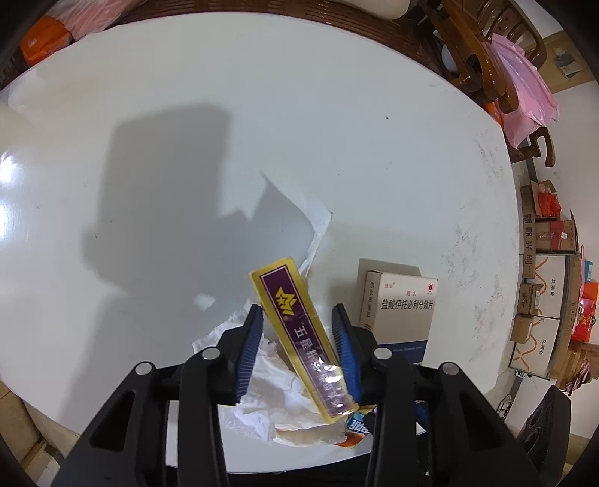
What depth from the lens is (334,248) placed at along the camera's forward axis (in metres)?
0.157

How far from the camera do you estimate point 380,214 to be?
166 millimetres

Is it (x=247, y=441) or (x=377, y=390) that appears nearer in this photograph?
(x=377, y=390)

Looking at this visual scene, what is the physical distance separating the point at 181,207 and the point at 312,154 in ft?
0.318

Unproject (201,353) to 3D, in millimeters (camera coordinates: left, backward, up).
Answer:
(35, -74, -37)

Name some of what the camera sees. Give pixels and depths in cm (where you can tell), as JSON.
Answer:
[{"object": "crumpled white tissue", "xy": [270, 397], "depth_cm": 11.1}, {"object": "yellow-and-purple carton", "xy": [300, 337], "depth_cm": 9.2}, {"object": "wrapper", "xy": [358, 431], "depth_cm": 13.4}, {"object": "medicine box", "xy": [397, 311], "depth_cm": 14.7}, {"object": "pink plastic bag", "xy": [524, 86]}, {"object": "white table", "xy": [337, 131], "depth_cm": 15.9}]

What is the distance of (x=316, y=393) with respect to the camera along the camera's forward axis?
92mm

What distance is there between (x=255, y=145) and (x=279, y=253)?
0.248 ft

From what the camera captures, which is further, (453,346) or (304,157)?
(453,346)

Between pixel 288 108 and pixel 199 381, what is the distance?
0.176m

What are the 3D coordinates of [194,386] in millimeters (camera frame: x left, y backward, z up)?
(32, -58, -42)

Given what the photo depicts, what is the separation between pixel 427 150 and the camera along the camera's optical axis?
0.182 m

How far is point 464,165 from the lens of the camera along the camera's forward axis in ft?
0.648

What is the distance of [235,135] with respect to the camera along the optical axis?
5.53 inches

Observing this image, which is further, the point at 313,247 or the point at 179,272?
the point at 313,247

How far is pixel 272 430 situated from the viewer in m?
0.099

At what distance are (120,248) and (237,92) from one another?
14.1cm

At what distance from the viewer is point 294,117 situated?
5.93 inches
